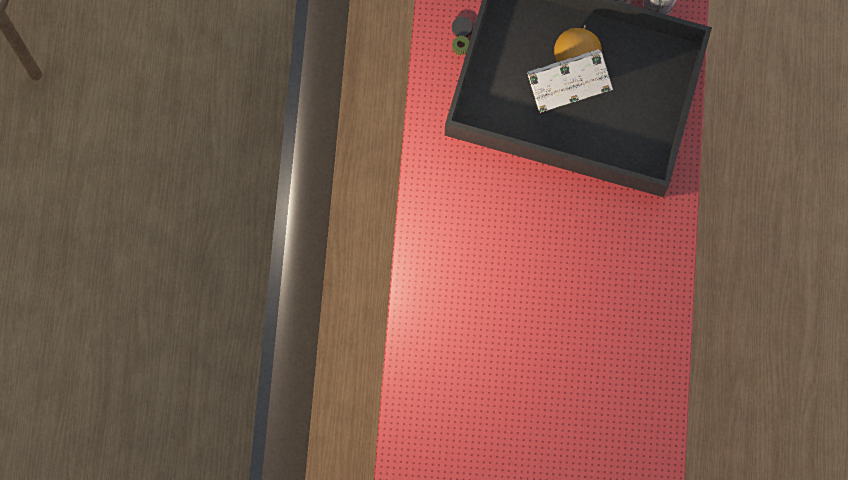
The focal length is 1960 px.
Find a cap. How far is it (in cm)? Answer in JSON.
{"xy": [462, 26], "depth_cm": 349.4}
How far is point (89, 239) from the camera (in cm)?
426.6
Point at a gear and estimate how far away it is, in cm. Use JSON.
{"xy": [458, 41], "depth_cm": 348.4}
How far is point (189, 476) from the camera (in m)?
4.155
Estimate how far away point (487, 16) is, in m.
3.508
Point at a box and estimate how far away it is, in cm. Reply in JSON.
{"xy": [569, 80], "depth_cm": 335.2}
